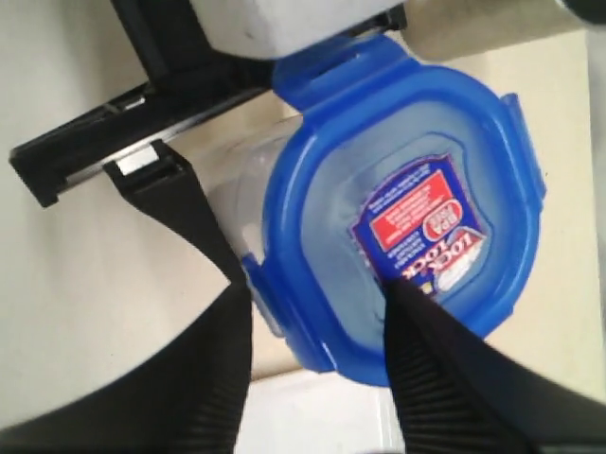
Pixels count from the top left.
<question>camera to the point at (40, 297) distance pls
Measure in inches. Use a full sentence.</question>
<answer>Looking through the camera, the point at (40, 297) is about 9.2 inches away.</answer>
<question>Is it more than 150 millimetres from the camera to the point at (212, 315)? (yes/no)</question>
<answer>No.</answer>
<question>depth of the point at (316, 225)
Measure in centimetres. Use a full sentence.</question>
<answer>The camera is separated from the point at (316, 225) by 10.7 centimetres.</answer>
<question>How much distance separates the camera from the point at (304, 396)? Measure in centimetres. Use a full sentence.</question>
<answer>The point at (304, 396) is at a depth of 29.5 centimetres.</answer>
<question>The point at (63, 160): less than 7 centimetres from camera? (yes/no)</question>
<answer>No.</answer>
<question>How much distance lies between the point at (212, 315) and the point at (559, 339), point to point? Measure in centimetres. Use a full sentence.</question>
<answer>The distance of the point at (212, 315) from the point at (559, 339) is about 38.3 centimetres.</answer>
